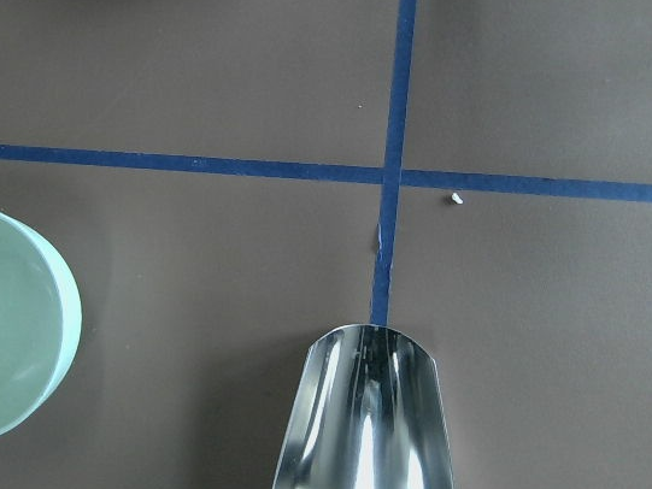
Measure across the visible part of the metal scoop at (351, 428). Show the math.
Real size ≈ 8.7 cm
Edges: (287, 428), (445, 428)
Size in pixels = 445 - 287 = 158 px
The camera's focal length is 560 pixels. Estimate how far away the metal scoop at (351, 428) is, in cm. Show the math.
Depth = focal length · real size / size in pixels = 560 · 8.7 / 158 = 30.8 cm
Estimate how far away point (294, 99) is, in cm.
34.5
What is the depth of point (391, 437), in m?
0.306
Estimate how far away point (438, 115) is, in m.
0.330
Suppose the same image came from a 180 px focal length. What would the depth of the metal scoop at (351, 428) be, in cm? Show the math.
Depth = focal length · real size / size in pixels = 180 · 8.7 / 158 = 9.9 cm
